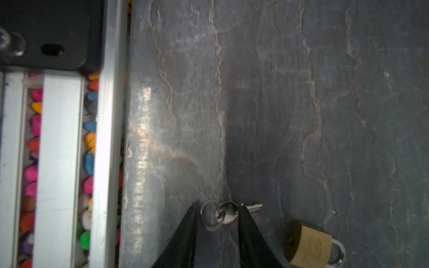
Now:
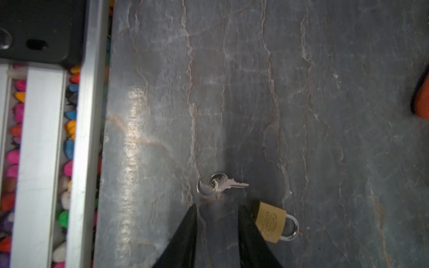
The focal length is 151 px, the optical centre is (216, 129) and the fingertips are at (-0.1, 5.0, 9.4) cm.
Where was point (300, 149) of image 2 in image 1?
[345, 162]
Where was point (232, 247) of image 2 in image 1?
out of view
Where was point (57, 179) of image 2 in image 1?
[77, 197]
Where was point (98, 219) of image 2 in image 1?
[122, 242]
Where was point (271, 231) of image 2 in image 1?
[315, 259]
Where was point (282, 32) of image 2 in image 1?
[324, 25]
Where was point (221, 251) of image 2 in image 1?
out of view
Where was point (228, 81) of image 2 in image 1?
[262, 84]
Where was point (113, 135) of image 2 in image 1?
[136, 149]
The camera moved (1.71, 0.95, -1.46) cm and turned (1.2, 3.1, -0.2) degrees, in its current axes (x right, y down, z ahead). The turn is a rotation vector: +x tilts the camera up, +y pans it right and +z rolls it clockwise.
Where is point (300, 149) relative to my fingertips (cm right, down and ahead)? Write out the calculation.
In image 1: (345, 162)
Lens distortion: small
With the camera's turn undone = (345, 162) rotated by (-1.2, -3.1, 0.2) degrees = (332, 164)
Parallax in x = 332 - 300 = 32 px
Pixels from centre = 332 - 216 = 116 px
Depth = (focal length · move right - pixels from centre · move ahead) / parallax = (151 · 1.71 - 116 · (-1.46)) / 32 = (258.21 - (-169.36)) / 32 = 427.57 / 32 = 13.4 cm
Right of the camera = (x - centre x) · depth / focal length = (300 - 216) · 13.4 / 151 = 7.5 cm
Down from the camera = (y - centre y) · depth / focal length = (149 - 129) · 13.4 / 151 = 1.8 cm
Offset = (right, down, depth) - fingertips = (7.5, 1.8, 13.4) - (-0.1, 5.0, 9.4) = (7.6, -3.2, 4.0) cm
Between the fingers? no
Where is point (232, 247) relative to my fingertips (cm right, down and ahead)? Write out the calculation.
In image 1: out of view, so can't triangulate
Depth by eye ≈ 11.8 cm
Right of the camera ≈ 1.2 cm
Down from the camera ≈ 8.7 cm
Offset = (right, down, depth) - fingertips = (1.2, 8.7, 11.8) - (-0.1, 5.0, 9.4) = (1.3, 3.7, 2.4) cm
Between the fingers? no
